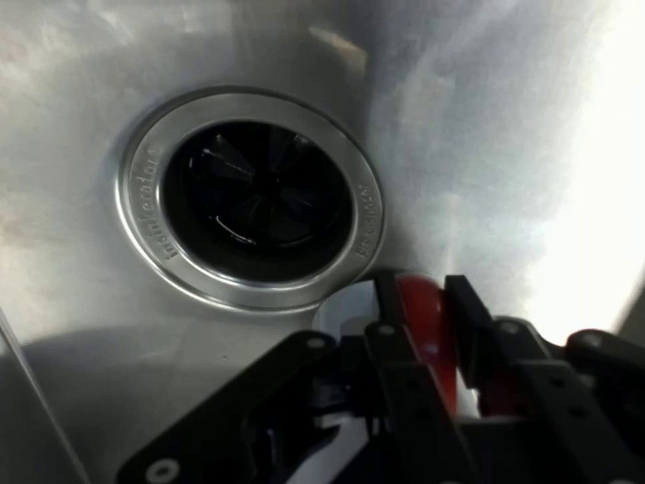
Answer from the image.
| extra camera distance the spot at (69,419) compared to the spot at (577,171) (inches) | 5 |
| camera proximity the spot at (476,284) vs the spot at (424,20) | spot at (424,20) |
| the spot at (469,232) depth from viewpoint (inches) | 9 |
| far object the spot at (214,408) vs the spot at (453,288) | spot at (453,288) |
